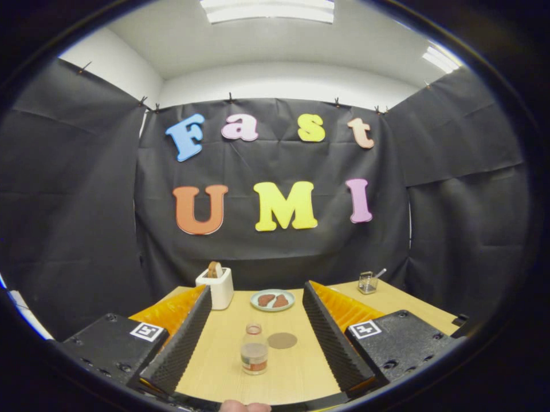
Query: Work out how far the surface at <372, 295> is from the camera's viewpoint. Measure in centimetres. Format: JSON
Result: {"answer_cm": 70.2}
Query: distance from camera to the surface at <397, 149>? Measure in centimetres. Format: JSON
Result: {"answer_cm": 117.8}
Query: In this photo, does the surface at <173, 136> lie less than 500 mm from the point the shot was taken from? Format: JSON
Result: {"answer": false}
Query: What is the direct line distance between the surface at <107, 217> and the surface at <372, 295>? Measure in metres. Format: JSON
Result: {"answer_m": 1.398}
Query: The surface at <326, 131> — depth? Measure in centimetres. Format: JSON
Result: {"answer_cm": 116.6}
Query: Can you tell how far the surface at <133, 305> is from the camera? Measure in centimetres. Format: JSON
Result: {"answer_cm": 68.2}
